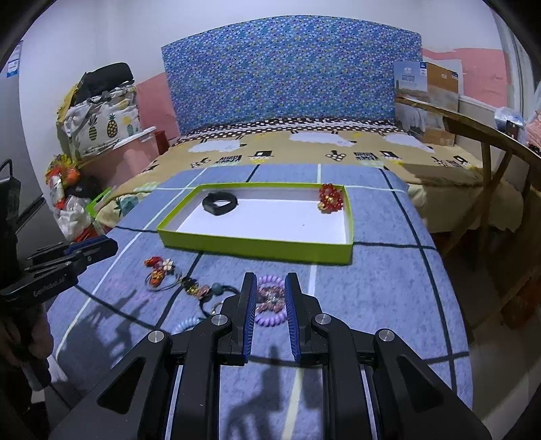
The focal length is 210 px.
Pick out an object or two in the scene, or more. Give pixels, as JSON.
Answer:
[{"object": "purple coil tie", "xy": [269, 305]}]

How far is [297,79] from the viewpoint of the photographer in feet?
3.79

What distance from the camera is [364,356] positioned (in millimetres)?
61

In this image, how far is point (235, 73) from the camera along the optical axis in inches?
45.88

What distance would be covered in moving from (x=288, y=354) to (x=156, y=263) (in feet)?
0.70

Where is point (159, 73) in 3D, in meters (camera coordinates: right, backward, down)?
(-0.870, -1.145, -1.225)

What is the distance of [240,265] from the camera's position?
10.17 inches

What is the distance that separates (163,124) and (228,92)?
60.6cm

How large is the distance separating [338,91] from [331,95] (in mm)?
70

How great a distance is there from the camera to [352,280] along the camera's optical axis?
221 millimetres

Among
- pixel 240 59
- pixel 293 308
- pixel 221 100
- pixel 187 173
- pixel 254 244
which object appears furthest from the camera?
pixel 221 100

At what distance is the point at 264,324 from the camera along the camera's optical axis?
18.8cm

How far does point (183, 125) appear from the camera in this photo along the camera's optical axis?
1431 millimetres

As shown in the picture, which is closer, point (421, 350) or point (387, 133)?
point (421, 350)

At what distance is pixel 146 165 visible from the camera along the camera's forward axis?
42.26 inches

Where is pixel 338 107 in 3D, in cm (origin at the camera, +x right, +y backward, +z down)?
(49.1, -124.2, -84.8)

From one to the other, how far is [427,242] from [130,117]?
140.6cm

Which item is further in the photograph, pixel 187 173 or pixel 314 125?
pixel 314 125
